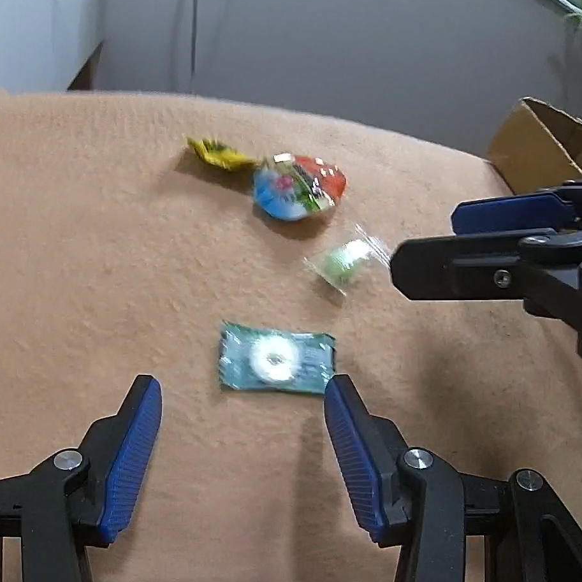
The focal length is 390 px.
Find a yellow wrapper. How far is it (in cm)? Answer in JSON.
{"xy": [219, 154], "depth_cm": 18.7}
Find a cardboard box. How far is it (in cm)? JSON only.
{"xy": [544, 150], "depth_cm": 20.8}
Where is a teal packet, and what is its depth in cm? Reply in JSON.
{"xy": [276, 358], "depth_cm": 14.4}
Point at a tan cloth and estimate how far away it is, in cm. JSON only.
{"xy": [28, 274], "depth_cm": 14.9}
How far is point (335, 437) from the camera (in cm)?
10.6
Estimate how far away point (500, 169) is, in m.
0.262
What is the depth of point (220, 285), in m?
0.163
